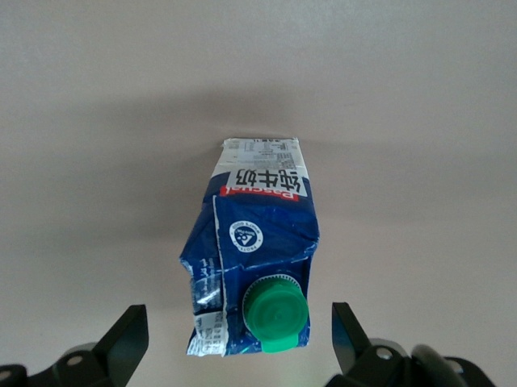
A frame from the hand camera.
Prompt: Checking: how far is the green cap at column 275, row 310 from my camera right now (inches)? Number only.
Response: 5.8

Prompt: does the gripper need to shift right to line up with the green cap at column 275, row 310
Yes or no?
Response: Yes.

